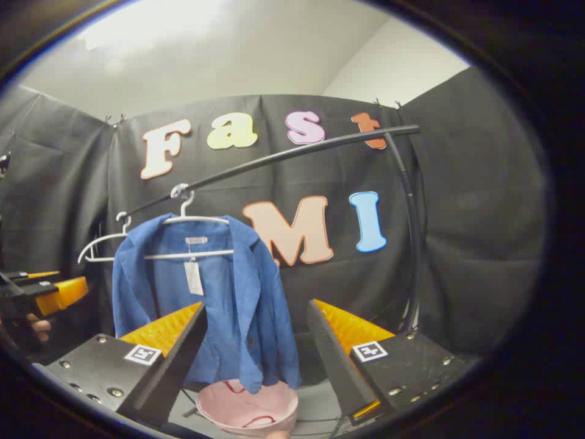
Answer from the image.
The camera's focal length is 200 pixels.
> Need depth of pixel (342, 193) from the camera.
32.5 inches
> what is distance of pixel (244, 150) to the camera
31.1 inches
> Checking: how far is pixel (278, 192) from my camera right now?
30.4 inches
